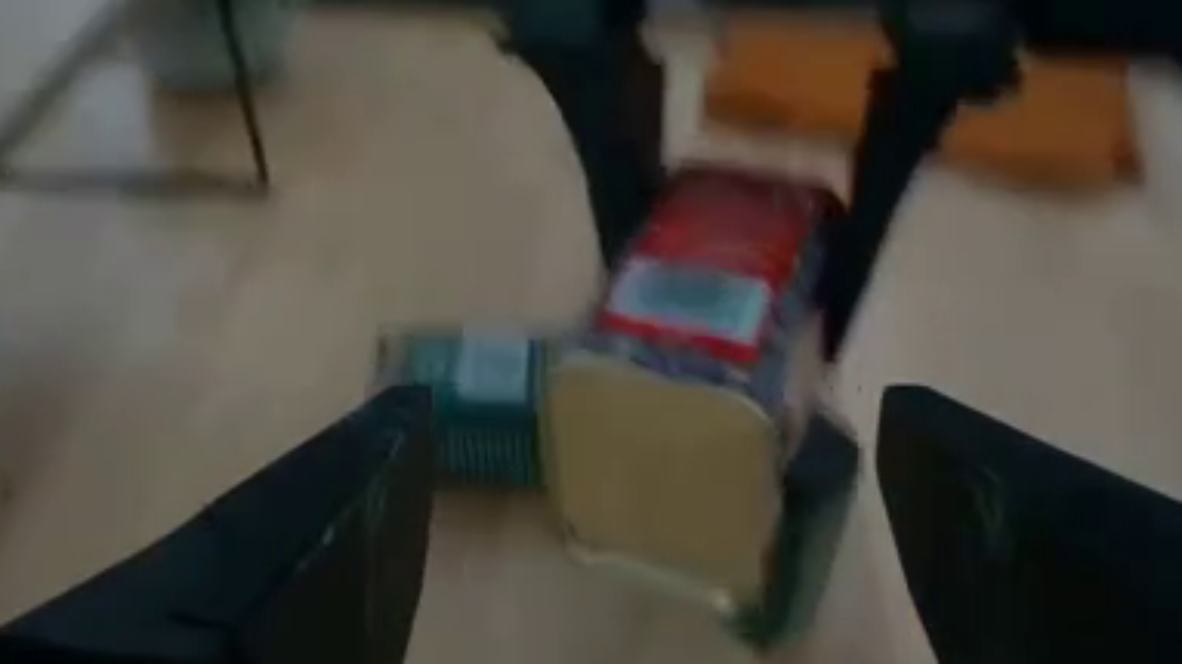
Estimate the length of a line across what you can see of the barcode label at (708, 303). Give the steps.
True span ≈ 3.1 cm
Edge pixels: (615, 284), (767, 315)
Span in the image = sqrt((767 - 615)^2 + (315 - 284)^2) = 155 px
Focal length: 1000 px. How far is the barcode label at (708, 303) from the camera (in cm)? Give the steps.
Distance from the camera = focal length * true span / span in the image = 1000 * 3.1 / 155 = 20.0 cm
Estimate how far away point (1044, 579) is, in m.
0.08
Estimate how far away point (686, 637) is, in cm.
32.1
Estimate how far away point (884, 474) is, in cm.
10.5
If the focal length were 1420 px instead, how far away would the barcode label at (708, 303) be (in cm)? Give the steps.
Distance from the camera = focal length * true span / span in the image = 1420 * 3.1 / 155 = 28.4 cm
